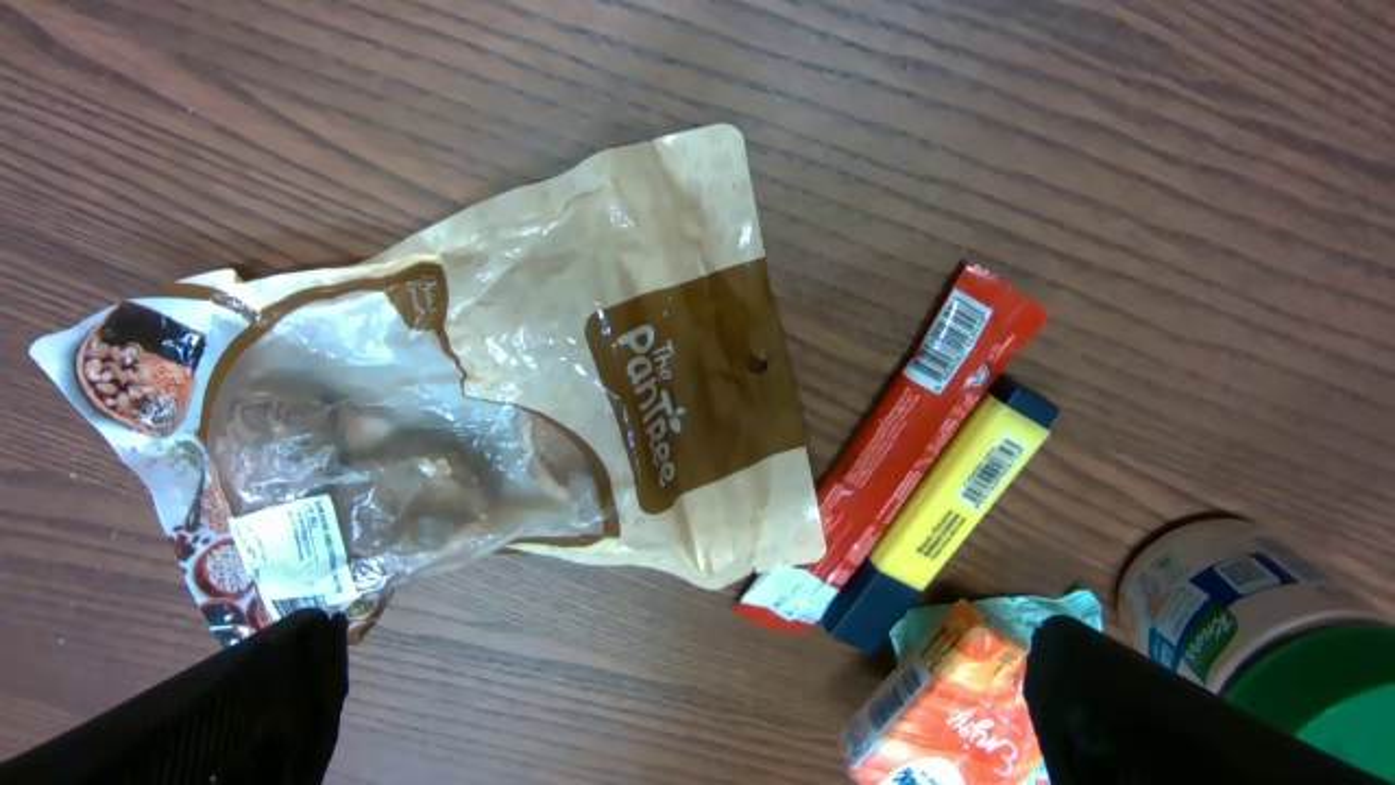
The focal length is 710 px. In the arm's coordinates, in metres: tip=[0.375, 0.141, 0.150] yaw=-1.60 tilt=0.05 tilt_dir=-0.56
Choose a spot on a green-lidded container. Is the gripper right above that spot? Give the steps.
Green-lidded container: pixel (1315, 685)
Spot straight below the gripper: (683, 336)
Offset right in the image: about 0.177 m
Offset up in the image: about -0.082 m
Image right, in the arm's axes = (cos(yaw), sin(yaw)) = (cos(-1.60), sin(-1.60)) = (-0.029, -1.000)
Image up, in the arm's axes = (-sin(yaw), cos(yaw)) = (1.000, -0.029)
Move = offset right * image right + offset up * image up = 0.177 * (-0.029, -1.000) + (-0.082) * (1.000, -0.029) = (-0.087, -0.175) m
Target = tip + move = (0.375, 0.141) + (-0.087, -0.175) = (0.288, -0.034) m
Length of the move = sqrt((-0.087)^2 + (-0.175)^2) = 0.195 m
Lined up (within 0.02 m)? 0.195 >= 0.02, so no
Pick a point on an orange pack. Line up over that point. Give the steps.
Orange pack: pixel (942, 731)
Spot straight below the gripper: (683, 336)
Offset right in the image: about 0.092 m
Offset up in the image: about -0.136 m
Image right, in the arm's axes = (cos(yaw), sin(yaw)) = (cos(-1.60), sin(-1.60)) = (-0.029, -1.000)
Image up, in the arm's axes = (-sin(yaw), cos(yaw)) = (1.000, -0.029)
Move = offset right * image right + offset up * image up = 0.092 * (-0.029, -1.000) + (-0.136) * (1.000, -0.029) = (-0.139, -0.088) m
Target = tip + move = (0.375, 0.141) + (-0.139, -0.088) = (0.236, 0.053) m
Length of the move = sqrt((-0.139)^2 + (-0.088)^2) = 0.165 m
Already lined up (within 0.02 m)? 0.165 >= 0.02, so no
